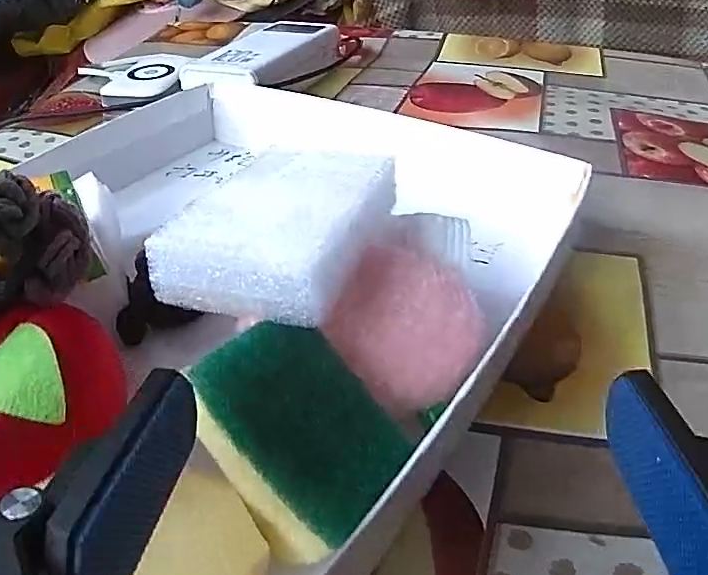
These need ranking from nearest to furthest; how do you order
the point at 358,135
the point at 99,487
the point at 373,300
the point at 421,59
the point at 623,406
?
the point at 99,487, the point at 623,406, the point at 373,300, the point at 358,135, the point at 421,59

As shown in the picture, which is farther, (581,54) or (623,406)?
(581,54)

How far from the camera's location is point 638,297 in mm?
252

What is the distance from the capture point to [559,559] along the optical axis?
16.0 cm

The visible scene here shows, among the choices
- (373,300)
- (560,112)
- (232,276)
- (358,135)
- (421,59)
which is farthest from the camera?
(421,59)

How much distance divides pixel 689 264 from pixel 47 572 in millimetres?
287

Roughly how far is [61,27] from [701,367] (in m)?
1.10

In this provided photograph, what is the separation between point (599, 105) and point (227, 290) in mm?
377

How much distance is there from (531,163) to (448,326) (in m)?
0.12

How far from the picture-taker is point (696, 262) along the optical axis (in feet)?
0.88

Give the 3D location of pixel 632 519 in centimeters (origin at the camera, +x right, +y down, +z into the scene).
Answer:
(8.3, 7.4, 16.7)

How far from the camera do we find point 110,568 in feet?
0.26

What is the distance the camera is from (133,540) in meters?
0.09

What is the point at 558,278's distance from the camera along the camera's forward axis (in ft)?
0.88

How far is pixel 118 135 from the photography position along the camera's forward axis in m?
0.33

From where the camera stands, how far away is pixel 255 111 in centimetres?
36.3

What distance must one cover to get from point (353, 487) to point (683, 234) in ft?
0.77

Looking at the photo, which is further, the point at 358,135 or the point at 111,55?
the point at 111,55

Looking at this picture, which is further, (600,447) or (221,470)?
(600,447)

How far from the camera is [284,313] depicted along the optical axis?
0.518 feet

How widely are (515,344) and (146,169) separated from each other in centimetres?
24.7

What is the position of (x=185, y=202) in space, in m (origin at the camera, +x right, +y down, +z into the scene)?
(-0.092, -0.045, 0.325)

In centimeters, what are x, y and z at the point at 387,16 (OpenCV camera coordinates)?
(3.9, -33.8, 72.1)
